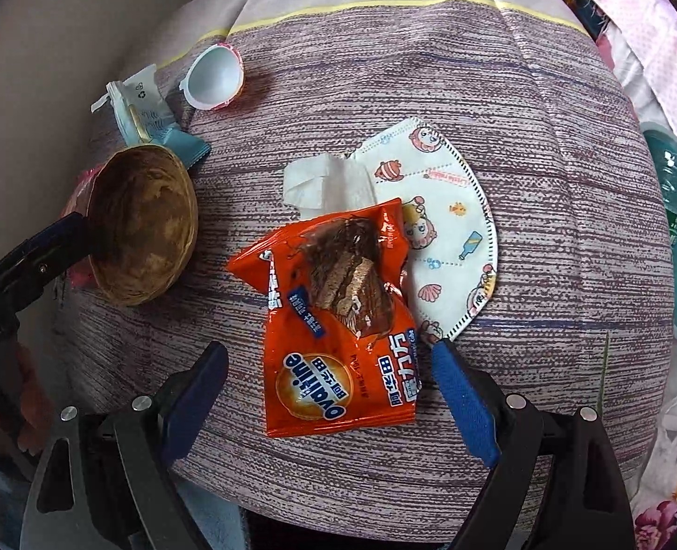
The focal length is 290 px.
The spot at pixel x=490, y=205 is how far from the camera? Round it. 12 centimeters
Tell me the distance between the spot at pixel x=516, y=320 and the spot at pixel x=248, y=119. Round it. 20 centimeters
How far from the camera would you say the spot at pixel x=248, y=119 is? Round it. 17 centimeters
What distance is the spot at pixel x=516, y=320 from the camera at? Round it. 11 centimeters
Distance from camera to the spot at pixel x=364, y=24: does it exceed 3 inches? yes
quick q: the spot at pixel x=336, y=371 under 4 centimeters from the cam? no
